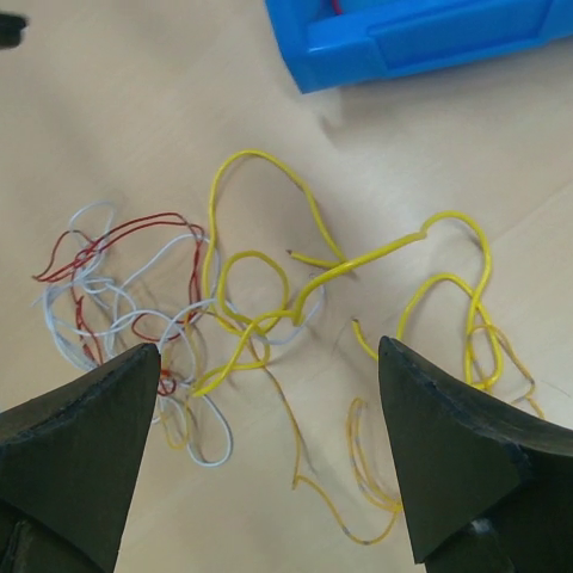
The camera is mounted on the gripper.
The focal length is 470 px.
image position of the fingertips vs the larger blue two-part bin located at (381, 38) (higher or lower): Lower.
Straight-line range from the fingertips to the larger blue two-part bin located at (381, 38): 14.3 cm.
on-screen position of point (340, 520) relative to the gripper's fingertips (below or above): Below.
